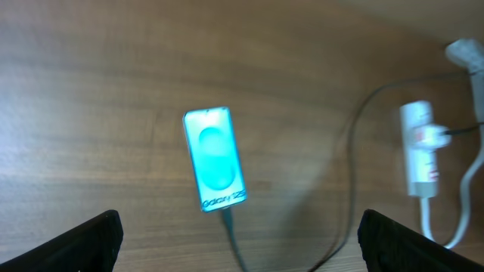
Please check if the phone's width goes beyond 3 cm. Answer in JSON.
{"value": true}
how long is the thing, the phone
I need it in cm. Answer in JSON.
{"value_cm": 15}
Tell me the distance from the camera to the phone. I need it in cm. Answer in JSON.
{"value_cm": 36}
